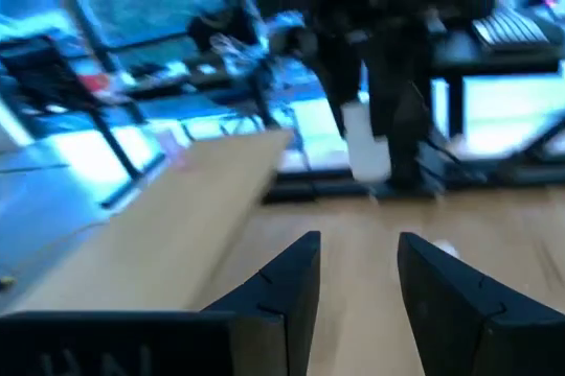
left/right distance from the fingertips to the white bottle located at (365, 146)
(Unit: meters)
0.018 meters to the right
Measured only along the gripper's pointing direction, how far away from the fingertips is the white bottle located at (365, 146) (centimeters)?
Approximately 17.7 centimeters
